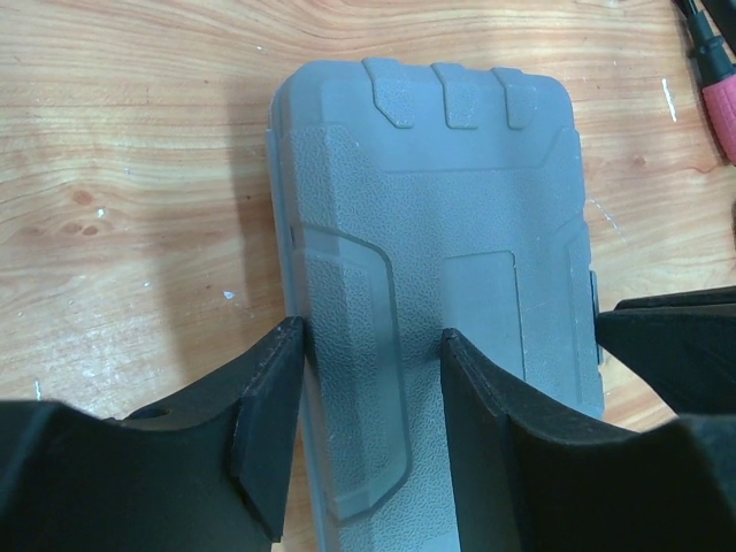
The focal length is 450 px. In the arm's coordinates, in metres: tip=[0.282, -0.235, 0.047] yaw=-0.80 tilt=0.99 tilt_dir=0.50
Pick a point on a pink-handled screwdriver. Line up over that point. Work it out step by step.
Pink-handled screwdriver: at (714, 63)
Spot straight below the gripper: (372, 335)
Offset right in the picture ≈ 0.223 m
Offset up in the picture ≈ 0.158 m
Picture right, in the arm's axes = (cos(yaw), sin(yaw)) = (cos(-0.80), sin(-0.80)) = (0.697, -0.717)
Picture up, in the arm's axes = (-sin(yaw), cos(yaw)) = (0.717, 0.697)
Move = offset right · picture right + offset up · picture up = 0.223 · (0.697, -0.717) + 0.158 · (0.717, 0.697) = (0.269, -0.050) m
New position = tip + move = (0.282, -0.235) + (0.269, -0.050) = (0.551, -0.285) m
Distance to move = √(0.269² + (-0.050)²) = 0.274 m
Lined up to begin with (within 0.02 m)? 0.274 ≥ 0.02, so no
